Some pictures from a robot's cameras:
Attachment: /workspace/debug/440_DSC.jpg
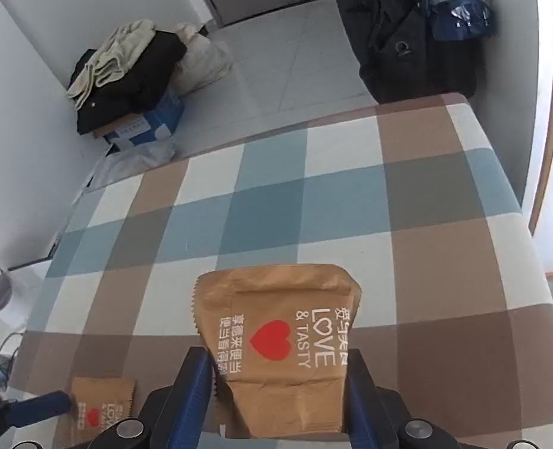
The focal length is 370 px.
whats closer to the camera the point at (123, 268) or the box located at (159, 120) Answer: The point at (123, 268).
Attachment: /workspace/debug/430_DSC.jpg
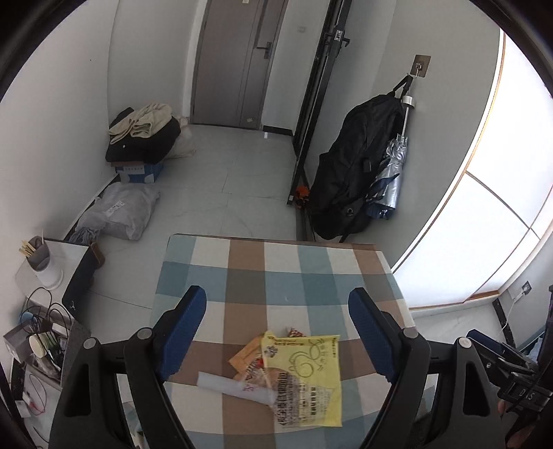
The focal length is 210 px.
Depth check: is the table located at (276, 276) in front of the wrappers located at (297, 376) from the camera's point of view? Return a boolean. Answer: False
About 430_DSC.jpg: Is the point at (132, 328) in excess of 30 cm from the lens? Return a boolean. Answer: True
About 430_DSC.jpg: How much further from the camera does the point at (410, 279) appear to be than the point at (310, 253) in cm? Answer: 14.4 cm.
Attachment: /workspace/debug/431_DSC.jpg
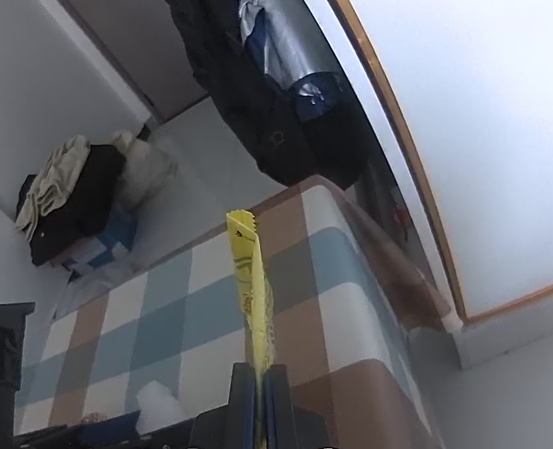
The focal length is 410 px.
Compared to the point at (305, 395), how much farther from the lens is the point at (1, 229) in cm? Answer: 104.8 cm.
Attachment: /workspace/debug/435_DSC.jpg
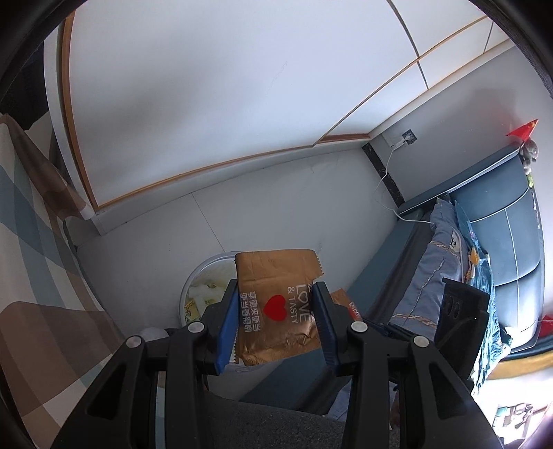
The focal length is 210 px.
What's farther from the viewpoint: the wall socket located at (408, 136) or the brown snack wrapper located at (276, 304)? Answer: The wall socket.
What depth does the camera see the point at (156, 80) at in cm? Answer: 18.4 cm.
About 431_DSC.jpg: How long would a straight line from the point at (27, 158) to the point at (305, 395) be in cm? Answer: 179.2 cm.
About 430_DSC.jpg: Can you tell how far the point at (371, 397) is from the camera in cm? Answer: 22.0 cm.
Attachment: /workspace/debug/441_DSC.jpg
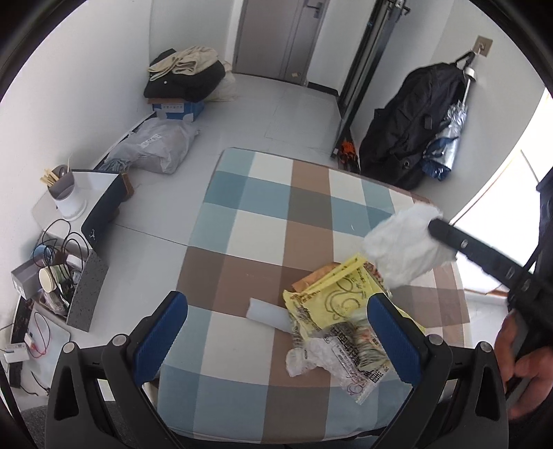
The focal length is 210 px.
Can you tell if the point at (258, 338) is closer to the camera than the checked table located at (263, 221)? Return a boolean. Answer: True
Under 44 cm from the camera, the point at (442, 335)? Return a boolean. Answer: True
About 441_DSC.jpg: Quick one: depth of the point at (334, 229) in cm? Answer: 27.8 cm.
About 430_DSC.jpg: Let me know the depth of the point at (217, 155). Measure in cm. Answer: 160.2 cm.
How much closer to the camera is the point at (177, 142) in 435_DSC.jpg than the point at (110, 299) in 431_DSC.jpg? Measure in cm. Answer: 10.1 cm.
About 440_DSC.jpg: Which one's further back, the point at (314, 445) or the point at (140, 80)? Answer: The point at (140, 80).
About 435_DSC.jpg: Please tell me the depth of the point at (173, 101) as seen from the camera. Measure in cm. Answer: 24.0 cm.
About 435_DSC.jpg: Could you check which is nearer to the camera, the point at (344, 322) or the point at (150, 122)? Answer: The point at (344, 322).
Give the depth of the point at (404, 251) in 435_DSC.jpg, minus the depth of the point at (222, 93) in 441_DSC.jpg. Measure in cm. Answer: -53.5 cm.
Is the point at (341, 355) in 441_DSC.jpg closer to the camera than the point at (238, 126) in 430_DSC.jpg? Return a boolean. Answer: True
